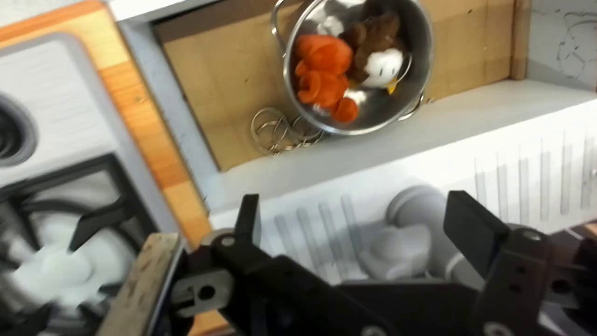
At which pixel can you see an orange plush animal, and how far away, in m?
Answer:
(324, 55), 0.276 m
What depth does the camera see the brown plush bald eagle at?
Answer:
Around 0.284 m
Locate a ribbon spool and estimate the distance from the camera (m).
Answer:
I can't spot any ribbon spool.
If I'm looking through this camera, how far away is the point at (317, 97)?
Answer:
Around 0.277 m
